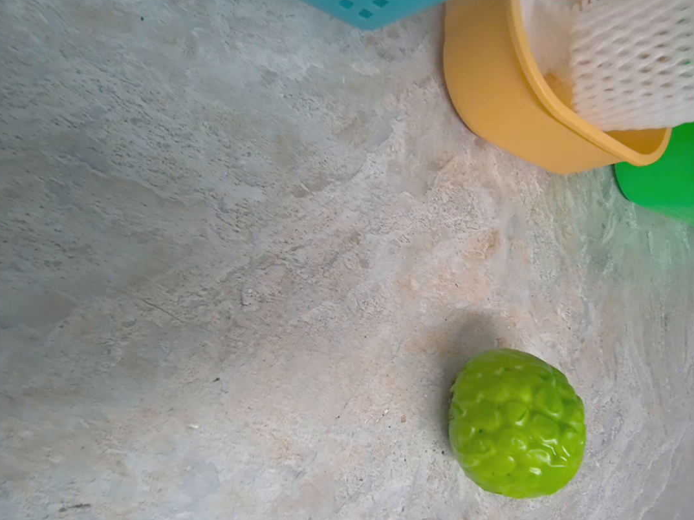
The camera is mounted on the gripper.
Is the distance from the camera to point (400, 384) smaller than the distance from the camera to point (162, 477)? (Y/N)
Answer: N
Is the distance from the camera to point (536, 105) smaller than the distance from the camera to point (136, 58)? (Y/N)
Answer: N
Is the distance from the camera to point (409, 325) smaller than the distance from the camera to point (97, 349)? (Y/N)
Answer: N
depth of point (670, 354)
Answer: 365 millimeters
